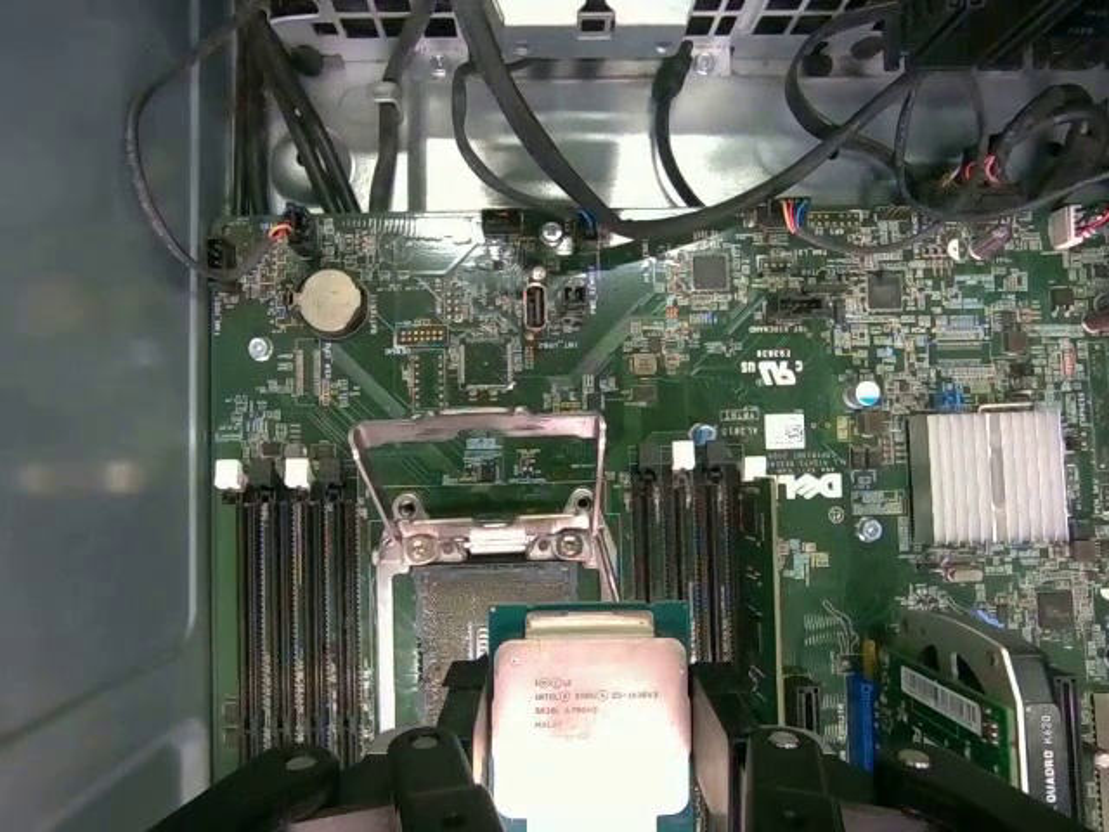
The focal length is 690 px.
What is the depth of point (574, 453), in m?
0.222
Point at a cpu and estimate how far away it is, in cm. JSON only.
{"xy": [581, 730], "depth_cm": 14.3}
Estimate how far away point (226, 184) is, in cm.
23.3
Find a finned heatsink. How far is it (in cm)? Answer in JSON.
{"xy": [988, 477], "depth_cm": 21.5}
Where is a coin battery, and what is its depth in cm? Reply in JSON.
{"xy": [331, 300], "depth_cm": 21.6}
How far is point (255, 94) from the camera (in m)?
0.240
